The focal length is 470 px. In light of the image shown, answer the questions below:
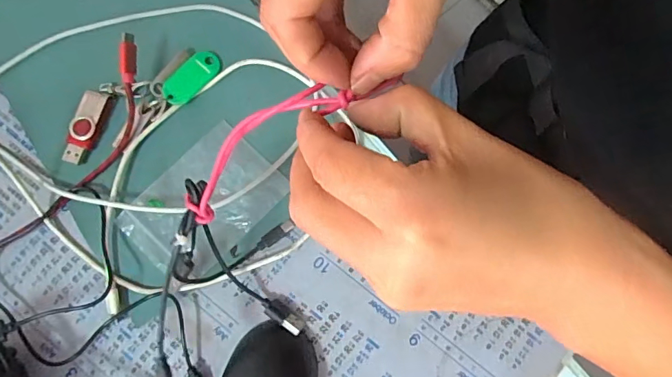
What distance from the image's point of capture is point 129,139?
324 mm

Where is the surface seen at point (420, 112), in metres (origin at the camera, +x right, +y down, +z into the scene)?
(0.030, -0.027, 0.166)

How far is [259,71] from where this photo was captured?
1.110ft

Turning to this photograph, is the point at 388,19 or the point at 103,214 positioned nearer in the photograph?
the point at 388,19

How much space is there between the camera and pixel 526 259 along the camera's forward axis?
0.145 metres

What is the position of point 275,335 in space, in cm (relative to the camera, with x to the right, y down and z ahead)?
(-3.8, 9.4, 29.7)

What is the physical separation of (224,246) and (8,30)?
0.751 ft

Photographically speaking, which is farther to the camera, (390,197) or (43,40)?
(43,40)

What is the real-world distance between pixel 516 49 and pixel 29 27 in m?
0.346

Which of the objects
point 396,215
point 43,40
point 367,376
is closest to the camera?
point 396,215

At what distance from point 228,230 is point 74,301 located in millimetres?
111

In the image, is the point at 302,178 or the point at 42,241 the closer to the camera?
the point at 302,178

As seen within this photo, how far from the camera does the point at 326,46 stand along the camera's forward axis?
17.3 cm

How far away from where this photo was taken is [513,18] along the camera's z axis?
300 mm

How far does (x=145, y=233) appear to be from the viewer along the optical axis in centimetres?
31.3

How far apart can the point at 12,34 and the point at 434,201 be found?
1.179ft

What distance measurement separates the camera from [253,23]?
348 millimetres

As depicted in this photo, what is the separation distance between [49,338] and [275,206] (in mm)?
169

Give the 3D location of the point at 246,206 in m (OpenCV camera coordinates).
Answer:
(-0.062, 0.012, 0.319)

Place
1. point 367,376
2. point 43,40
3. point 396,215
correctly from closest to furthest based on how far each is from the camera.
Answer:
point 396,215
point 367,376
point 43,40

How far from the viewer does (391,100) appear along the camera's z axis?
0.170m

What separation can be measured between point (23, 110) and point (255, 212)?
0.611ft

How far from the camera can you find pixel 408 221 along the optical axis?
13.1 centimetres
